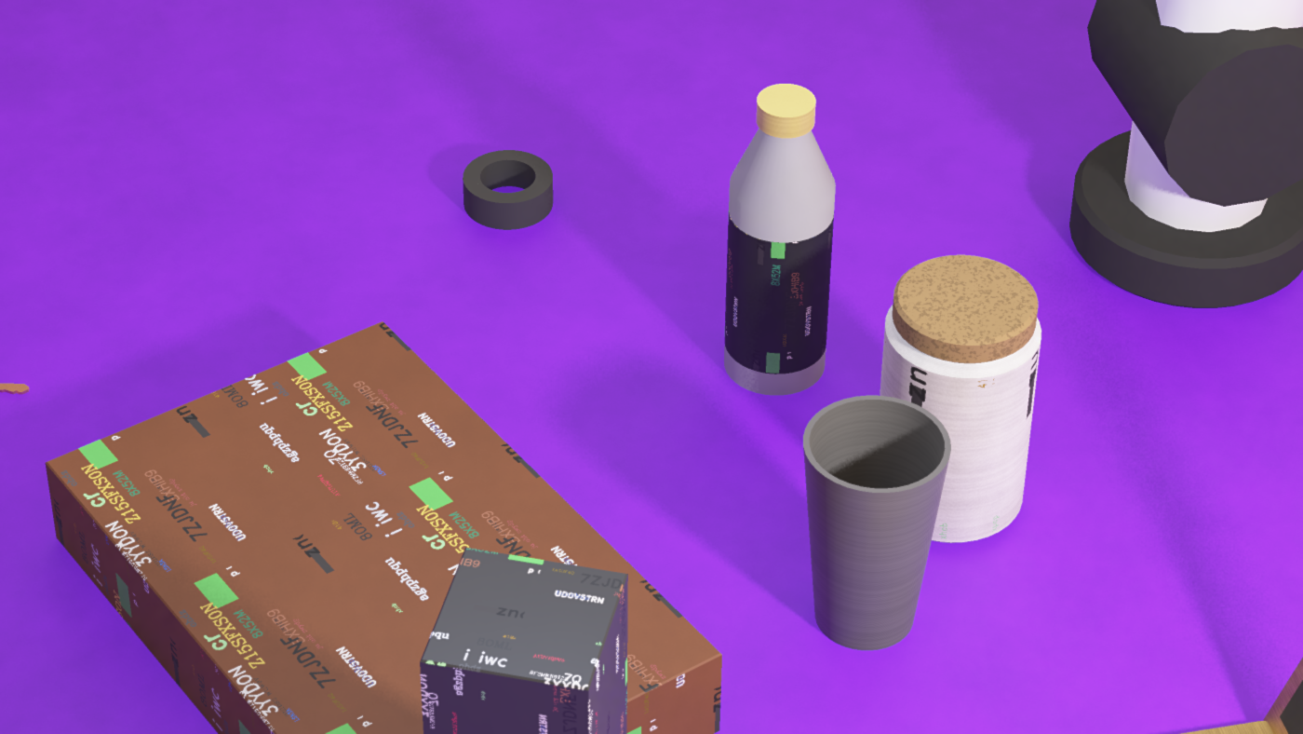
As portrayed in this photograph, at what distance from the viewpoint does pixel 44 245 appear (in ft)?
5.88

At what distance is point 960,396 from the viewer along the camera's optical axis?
1540 mm

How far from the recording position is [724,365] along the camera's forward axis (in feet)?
5.63

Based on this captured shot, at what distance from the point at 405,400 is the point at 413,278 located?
175 millimetres

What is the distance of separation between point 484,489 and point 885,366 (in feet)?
0.68

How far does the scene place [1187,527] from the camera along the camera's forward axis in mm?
1620

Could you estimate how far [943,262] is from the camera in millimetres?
1570

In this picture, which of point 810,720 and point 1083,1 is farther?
point 1083,1

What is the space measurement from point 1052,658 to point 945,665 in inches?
2.09

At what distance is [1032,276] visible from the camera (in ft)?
5.84

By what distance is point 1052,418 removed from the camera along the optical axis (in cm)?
168.6

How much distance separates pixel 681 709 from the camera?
1.48 m

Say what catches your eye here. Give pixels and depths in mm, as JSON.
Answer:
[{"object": "cup", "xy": [871, 523], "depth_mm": 1484}]

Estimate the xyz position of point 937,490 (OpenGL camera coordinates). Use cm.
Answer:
(13.5, -5.8, -149.0)

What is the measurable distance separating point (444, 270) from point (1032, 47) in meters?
0.42

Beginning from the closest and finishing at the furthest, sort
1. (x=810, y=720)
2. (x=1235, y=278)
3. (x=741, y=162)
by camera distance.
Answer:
(x=810, y=720), (x=741, y=162), (x=1235, y=278)

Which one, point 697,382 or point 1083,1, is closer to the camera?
point 697,382

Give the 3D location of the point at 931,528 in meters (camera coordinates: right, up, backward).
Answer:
(0.134, -0.077, -1.510)
